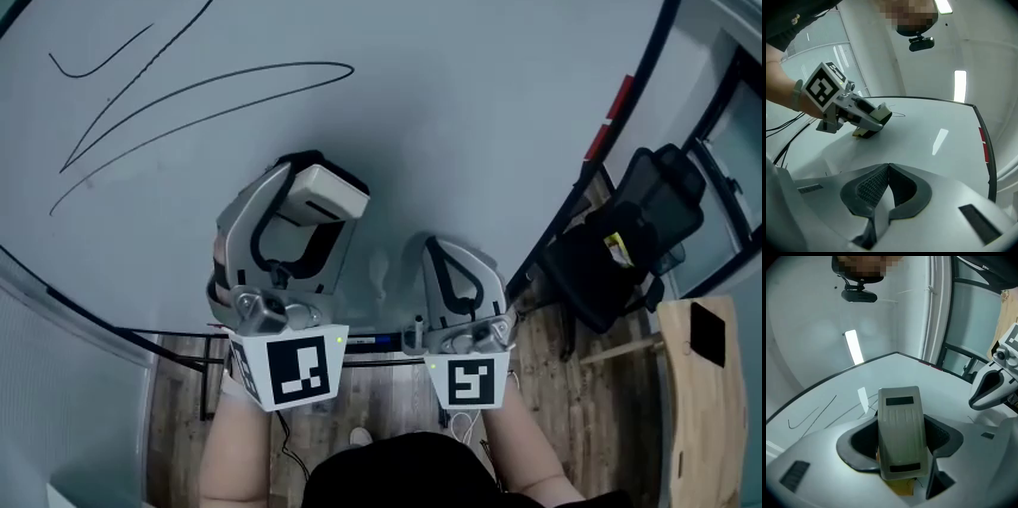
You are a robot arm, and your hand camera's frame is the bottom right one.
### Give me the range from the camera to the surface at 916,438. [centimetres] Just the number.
8.0

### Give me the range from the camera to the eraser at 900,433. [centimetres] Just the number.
8.5

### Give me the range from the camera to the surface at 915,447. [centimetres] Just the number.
7.4

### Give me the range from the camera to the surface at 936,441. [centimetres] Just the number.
6.5

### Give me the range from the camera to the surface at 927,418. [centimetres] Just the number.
8.8

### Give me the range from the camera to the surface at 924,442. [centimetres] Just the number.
7.7

